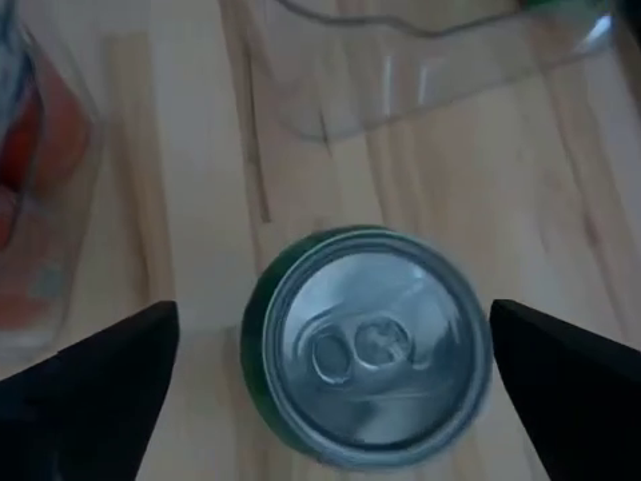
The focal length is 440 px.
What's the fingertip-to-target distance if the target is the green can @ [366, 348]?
1.2 centimeters
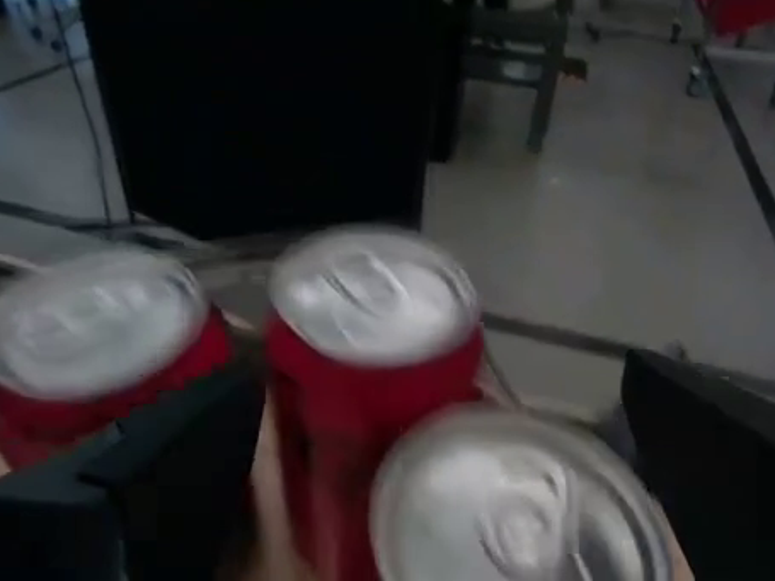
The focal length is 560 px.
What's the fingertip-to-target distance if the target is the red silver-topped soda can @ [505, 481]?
2.6 centimeters
